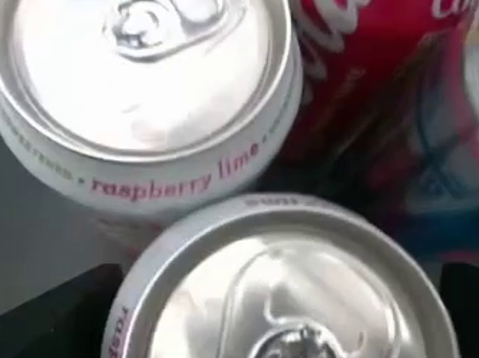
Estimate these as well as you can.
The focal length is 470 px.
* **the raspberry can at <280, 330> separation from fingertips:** 39 mm
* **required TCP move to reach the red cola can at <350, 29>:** right by 16 mm; up by 57 mm; forward by 19 mm
